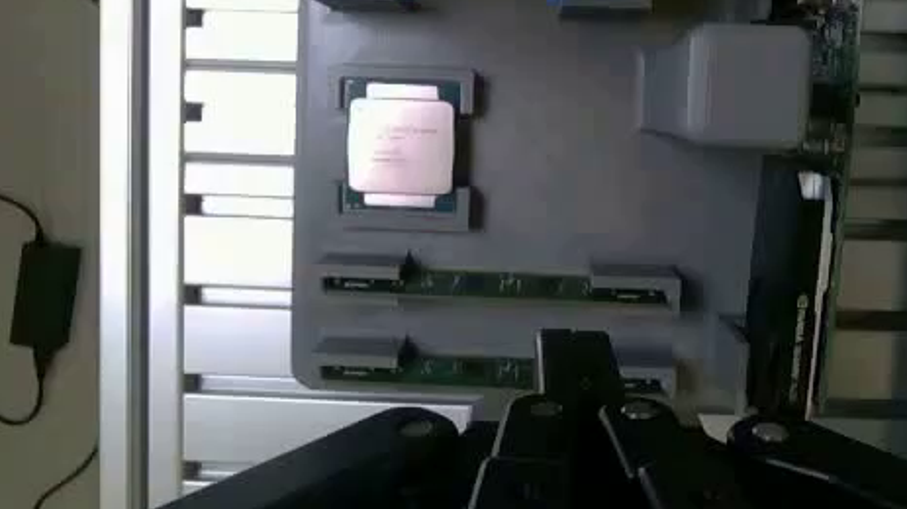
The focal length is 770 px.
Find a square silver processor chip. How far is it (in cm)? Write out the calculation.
Location: (400, 139)
Endpoints: (347, 150), (453, 150)
Apparent size = 453 - 347 = 106 px
Real size ≈ 4.3 cm
Distance = focal length × real size / apparent size = 770 × 4.3 / 106 = 31.2 cm
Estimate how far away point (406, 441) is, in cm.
10.0
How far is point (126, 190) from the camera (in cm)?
33.5
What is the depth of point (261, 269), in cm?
33.7
